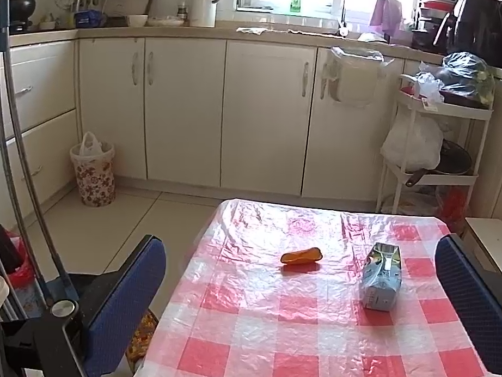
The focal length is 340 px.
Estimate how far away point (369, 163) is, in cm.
143.2
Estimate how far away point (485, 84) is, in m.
1.076
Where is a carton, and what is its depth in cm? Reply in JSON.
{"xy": [381, 276], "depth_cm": 46.2}
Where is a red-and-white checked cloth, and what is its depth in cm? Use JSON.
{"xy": [301, 362], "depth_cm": 34.4}
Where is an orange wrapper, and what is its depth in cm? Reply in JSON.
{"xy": [301, 257], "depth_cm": 53.6}
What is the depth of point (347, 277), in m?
0.517
